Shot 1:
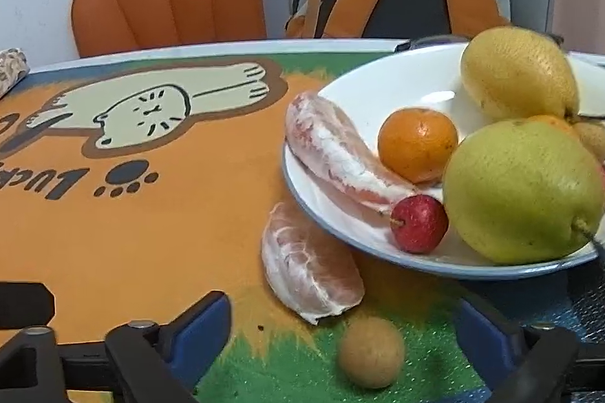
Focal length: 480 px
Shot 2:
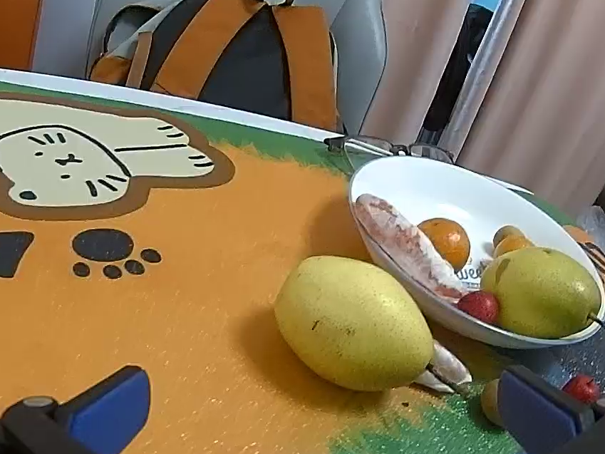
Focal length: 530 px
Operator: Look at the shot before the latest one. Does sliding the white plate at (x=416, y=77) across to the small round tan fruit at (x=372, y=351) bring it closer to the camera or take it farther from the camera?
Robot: Closer.
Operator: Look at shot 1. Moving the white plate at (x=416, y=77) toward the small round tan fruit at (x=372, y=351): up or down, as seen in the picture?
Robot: Down.
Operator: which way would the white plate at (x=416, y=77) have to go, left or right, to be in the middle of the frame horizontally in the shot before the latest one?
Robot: Left.
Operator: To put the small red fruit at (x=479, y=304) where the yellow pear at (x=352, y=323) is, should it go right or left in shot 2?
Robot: Left.
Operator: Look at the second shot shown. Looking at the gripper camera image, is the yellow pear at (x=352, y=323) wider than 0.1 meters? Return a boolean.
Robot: False
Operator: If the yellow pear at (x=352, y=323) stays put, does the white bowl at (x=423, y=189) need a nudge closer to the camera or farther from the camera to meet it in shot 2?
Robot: Closer.
